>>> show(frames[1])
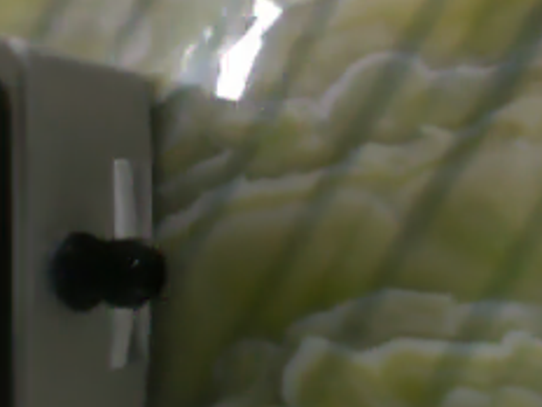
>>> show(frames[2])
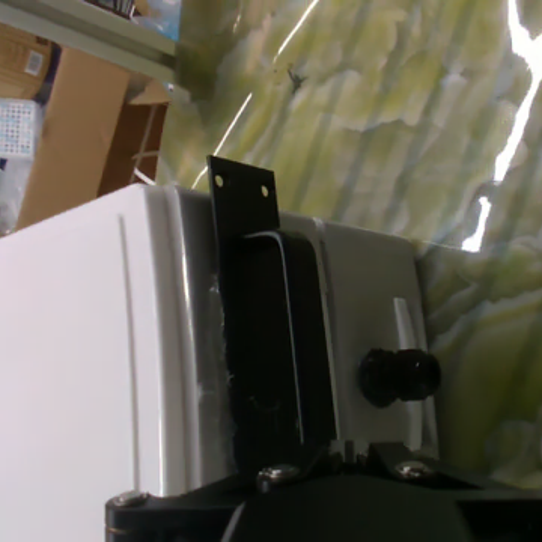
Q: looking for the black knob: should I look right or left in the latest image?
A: right
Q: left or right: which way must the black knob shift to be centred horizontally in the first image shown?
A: right
